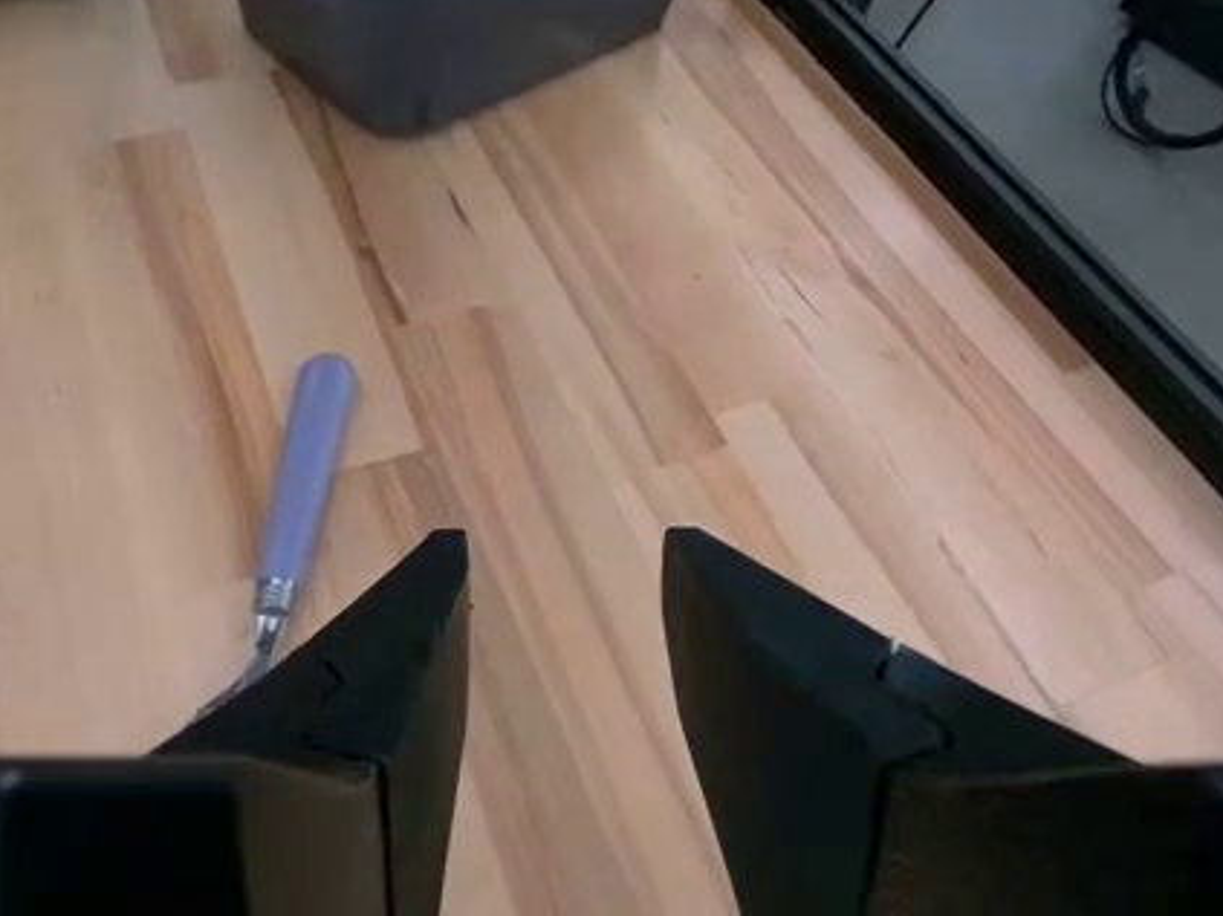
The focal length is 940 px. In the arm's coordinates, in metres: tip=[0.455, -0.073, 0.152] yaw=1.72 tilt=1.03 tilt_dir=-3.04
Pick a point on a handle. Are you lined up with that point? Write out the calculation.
Handle: at (328, 377)
Spot straight below the gripper: (487, 869)
Error right in the image ≈ -0.054 m
Error up in the image ≈ 0.144 m
Image right, in the arm's axes = (cos(yaw), sin(yaw)) = (cos(1.72), sin(1.72)) = (-0.149, 0.989)
Image up, in the arm's axes = (-sin(yaw), cos(yaw)) = (-0.989, -0.149)
Move = error right * image right + error up * image up = -0.054 * (-0.149, 0.989) + 0.144 * (-0.989, -0.149) = (-0.134, -0.075) m
Target = tip + move = (0.455, -0.073) + (-0.134, -0.075) = (0.321, -0.148) m
Distance to move = sqrt((-0.134)^2 + (-0.075)^2) = 0.154 m
Lined up (within 0.02 m)? 0.154 >= 0.02, so no
